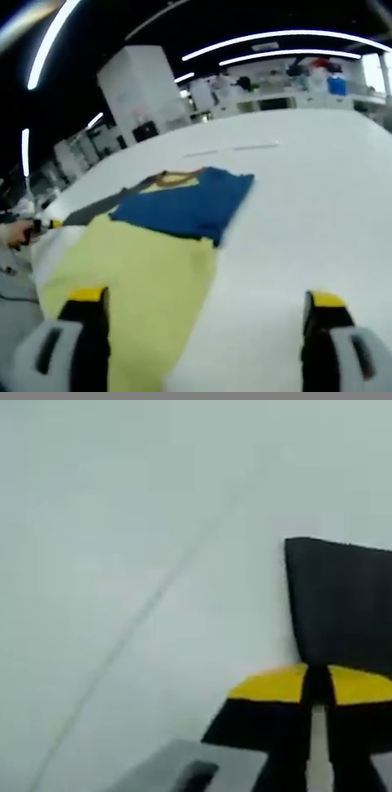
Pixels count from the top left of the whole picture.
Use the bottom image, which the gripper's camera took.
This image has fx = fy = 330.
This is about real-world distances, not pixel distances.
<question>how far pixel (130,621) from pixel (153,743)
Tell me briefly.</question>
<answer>Estimated: 5.7 cm.</answer>
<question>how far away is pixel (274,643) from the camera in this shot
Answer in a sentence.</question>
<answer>That's 14.6 cm.</answer>
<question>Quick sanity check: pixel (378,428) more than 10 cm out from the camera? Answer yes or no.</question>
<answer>Yes.</answer>
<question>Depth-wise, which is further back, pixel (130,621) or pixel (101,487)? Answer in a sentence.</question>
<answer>Pixel (101,487) lies farther out.</answer>
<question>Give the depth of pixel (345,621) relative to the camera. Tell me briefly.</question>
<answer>Looks like 14.4 cm.</answer>
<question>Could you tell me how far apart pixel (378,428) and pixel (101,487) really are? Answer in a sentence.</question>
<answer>I'd say 27.7 cm.</answer>
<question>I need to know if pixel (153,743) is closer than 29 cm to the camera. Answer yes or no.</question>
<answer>Yes.</answer>
